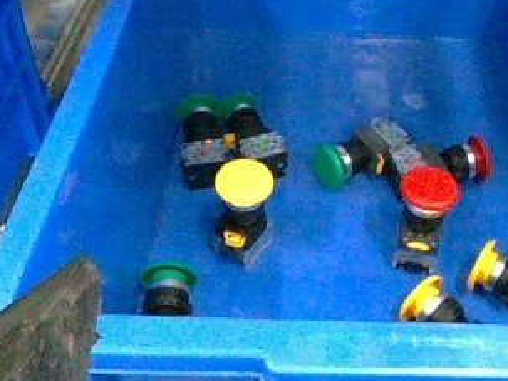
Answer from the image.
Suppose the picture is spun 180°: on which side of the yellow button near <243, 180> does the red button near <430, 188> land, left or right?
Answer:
left
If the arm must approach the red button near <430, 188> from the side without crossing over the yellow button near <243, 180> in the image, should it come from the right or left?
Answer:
right
